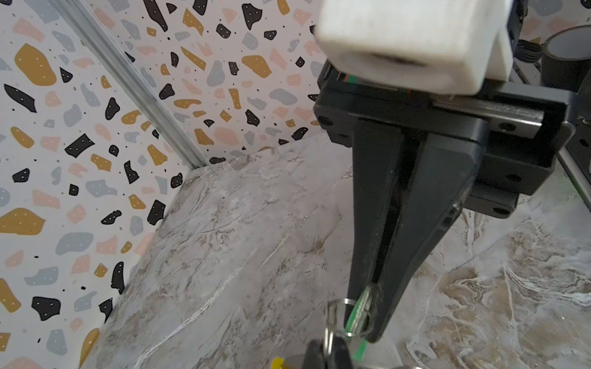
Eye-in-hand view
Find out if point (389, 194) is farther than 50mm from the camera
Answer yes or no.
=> Yes.
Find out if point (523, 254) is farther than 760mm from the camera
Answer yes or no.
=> No.
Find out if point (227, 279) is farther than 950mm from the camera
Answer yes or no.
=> No.
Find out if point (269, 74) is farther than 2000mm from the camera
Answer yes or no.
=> No.
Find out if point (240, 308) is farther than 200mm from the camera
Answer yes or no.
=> Yes.
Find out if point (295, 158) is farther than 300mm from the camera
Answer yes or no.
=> Yes.
